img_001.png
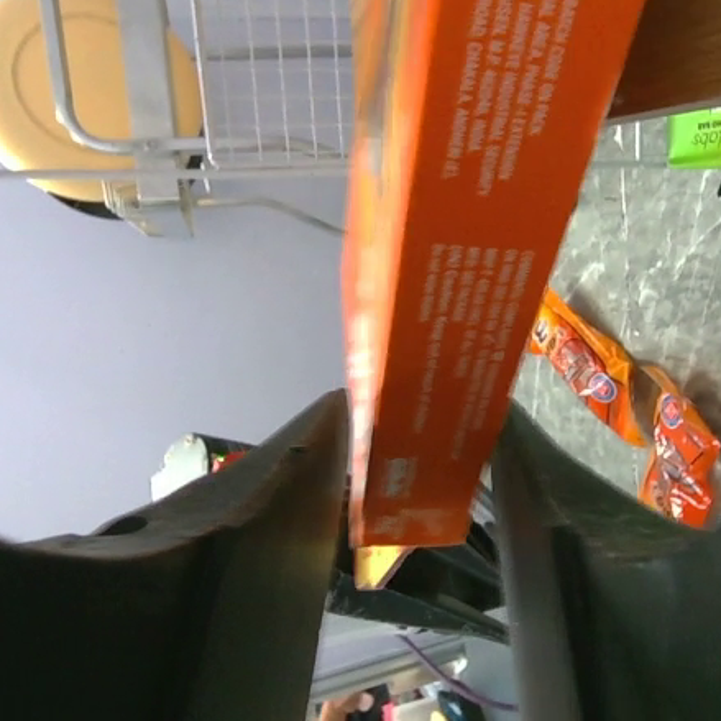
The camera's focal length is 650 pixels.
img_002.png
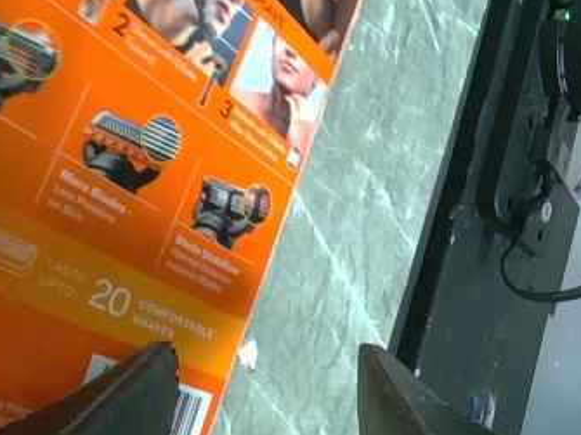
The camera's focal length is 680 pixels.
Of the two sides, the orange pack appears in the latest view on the left.
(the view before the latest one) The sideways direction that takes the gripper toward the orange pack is right.
